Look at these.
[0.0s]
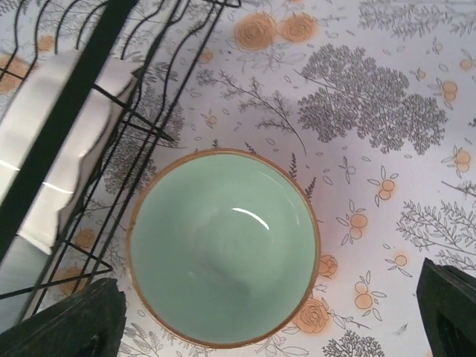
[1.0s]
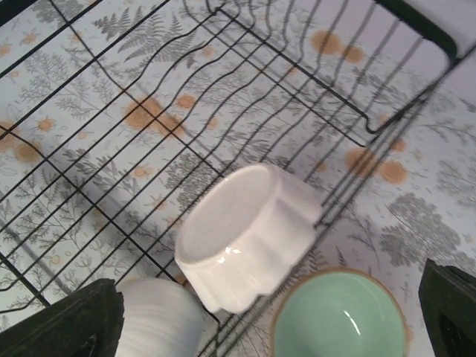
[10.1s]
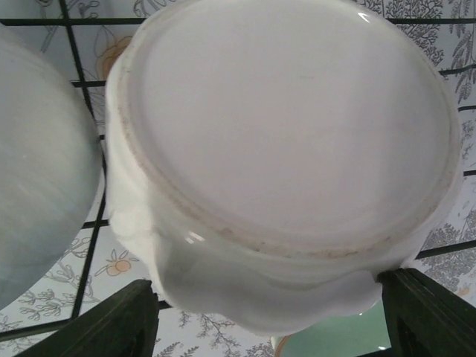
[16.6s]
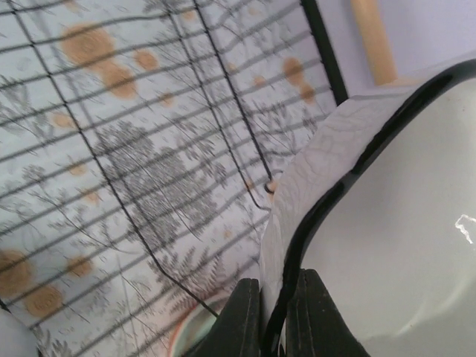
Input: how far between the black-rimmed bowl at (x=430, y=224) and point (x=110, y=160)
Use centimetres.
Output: 29 centimeters.
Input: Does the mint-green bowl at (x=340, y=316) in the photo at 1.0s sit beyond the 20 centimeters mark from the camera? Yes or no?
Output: Yes.
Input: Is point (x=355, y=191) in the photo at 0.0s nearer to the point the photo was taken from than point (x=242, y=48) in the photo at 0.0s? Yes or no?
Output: Yes.
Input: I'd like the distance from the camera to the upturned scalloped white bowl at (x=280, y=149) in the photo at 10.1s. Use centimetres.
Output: 10 centimeters.
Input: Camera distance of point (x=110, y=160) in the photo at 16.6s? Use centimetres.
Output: 33 centimeters.
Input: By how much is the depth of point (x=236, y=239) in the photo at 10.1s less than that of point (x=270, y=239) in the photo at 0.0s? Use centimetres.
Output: 15 centimeters.
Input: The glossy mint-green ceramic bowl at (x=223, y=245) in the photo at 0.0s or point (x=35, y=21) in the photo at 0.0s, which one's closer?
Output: The glossy mint-green ceramic bowl at (x=223, y=245) in the photo at 0.0s.
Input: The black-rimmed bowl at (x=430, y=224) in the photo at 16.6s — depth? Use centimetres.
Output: 16 centimeters.
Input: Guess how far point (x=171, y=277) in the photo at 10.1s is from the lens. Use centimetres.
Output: 9 centimeters.
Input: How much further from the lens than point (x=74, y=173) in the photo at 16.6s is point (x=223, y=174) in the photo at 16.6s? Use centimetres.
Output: 8 centimeters.
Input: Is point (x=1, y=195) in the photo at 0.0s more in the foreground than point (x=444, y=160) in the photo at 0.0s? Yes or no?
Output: Yes.
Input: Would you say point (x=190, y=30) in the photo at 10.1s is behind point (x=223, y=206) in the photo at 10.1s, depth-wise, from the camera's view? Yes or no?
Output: Yes.
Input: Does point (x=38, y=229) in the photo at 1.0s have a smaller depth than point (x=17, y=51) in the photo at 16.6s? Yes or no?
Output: No.
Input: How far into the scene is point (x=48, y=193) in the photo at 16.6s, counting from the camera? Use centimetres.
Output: 30 centimeters.
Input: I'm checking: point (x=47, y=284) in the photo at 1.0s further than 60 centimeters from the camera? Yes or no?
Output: No.
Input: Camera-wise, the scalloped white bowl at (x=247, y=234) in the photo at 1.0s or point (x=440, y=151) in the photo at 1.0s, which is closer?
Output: The scalloped white bowl at (x=247, y=234) in the photo at 1.0s.
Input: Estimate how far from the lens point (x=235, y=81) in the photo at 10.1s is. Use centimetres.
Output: 10 centimeters.
